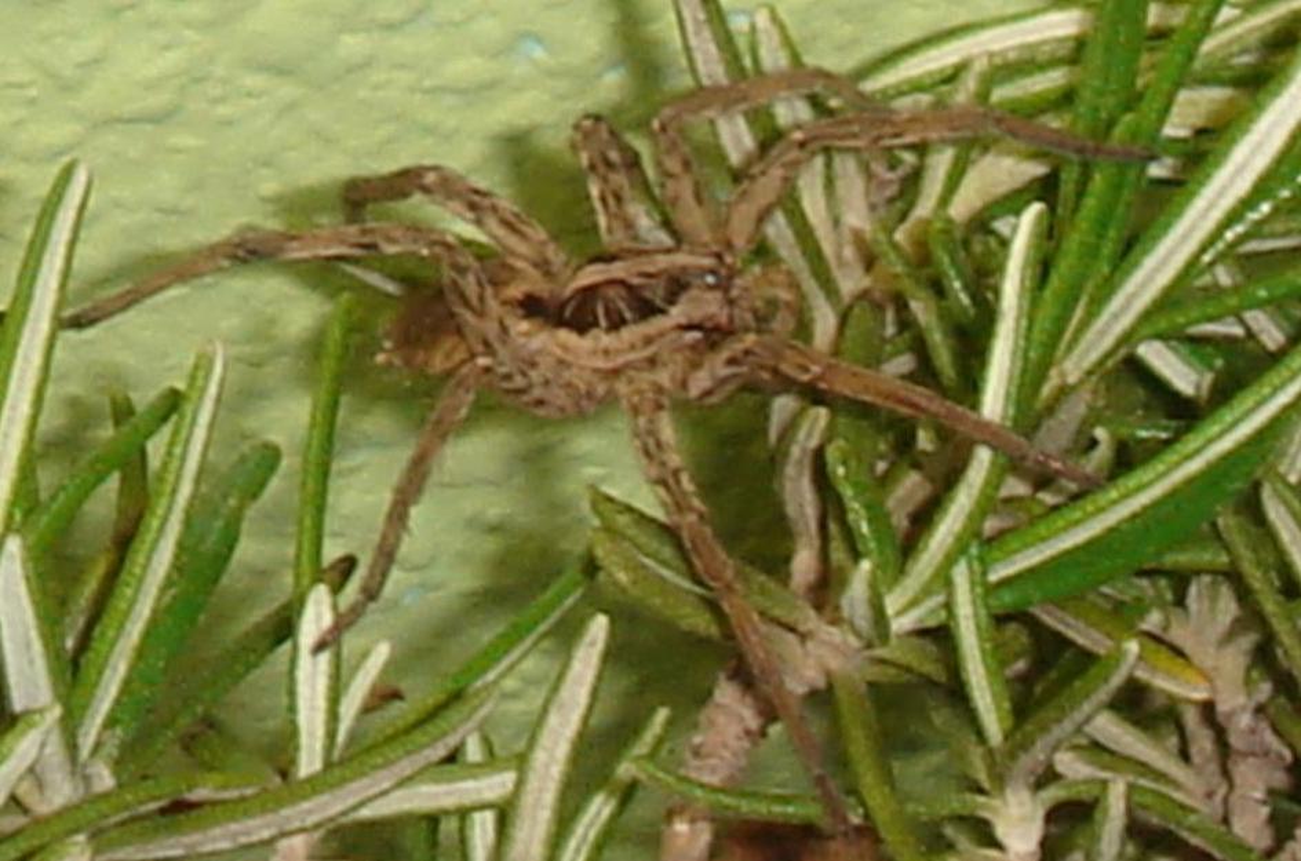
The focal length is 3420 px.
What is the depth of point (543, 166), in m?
0.220
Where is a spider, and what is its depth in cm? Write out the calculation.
Location: (634, 316)
Opposite edges: (72, 316), (1130, 159)
Apparent size = √((1130 − 72)² + (316 − 159)²) = 1070 px
True size ≈ 6.3 cm
Depth = focal length × true size ÷ apparent size = 3420 × 6.3 ÷ 1070 = 20.1 cm
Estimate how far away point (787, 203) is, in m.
0.187
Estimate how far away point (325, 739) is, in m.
0.169
